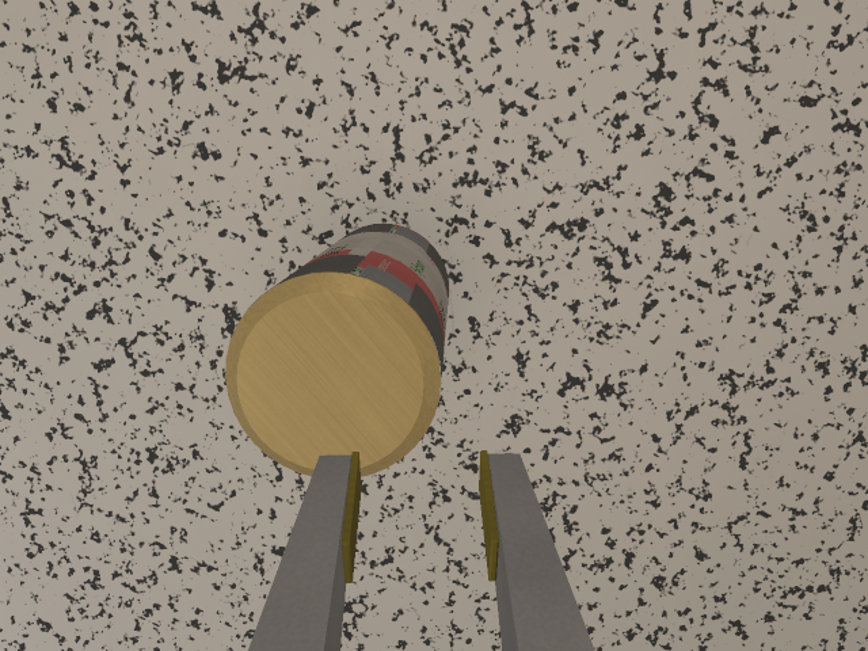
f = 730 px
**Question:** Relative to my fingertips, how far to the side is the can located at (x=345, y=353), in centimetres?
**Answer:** Left: 1.7 centimetres

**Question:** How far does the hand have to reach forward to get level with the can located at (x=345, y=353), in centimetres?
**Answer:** 3.3 centimetres

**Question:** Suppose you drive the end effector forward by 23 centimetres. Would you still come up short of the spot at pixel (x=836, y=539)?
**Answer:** Nope

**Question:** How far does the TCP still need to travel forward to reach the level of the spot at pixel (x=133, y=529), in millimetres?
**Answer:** 132 millimetres

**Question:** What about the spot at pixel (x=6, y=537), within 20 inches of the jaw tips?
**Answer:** Yep

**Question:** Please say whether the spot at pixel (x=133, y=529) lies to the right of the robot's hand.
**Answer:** Nope

